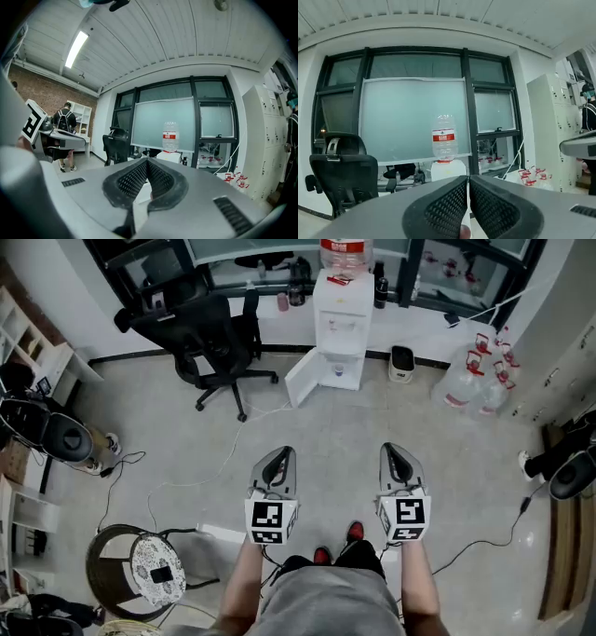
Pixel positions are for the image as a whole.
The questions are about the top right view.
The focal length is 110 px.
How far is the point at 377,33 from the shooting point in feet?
4.337

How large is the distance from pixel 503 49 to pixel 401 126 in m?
2.149

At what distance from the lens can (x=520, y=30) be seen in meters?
1.507

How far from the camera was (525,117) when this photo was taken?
1.590m

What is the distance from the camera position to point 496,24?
1477mm

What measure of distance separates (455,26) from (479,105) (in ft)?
4.225

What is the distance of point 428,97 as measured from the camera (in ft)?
5.389

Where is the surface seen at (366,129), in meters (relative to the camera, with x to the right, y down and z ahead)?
(-1.132, 0.137, 1.463)

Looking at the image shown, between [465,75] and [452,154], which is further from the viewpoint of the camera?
[465,75]

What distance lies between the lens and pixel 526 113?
5.157 ft

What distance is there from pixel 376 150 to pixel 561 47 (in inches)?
159.25

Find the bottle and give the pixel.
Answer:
[443,135]

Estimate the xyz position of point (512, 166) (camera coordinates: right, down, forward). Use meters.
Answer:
(1.122, 0.834, 1.687)

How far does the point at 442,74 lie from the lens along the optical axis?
5.875ft

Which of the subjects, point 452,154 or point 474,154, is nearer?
point 452,154

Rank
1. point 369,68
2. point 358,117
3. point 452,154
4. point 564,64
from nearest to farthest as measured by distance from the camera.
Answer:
point 452,154, point 358,117, point 369,68, point 564,64

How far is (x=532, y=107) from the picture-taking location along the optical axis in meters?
1.452

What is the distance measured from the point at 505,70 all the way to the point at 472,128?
140.3cm
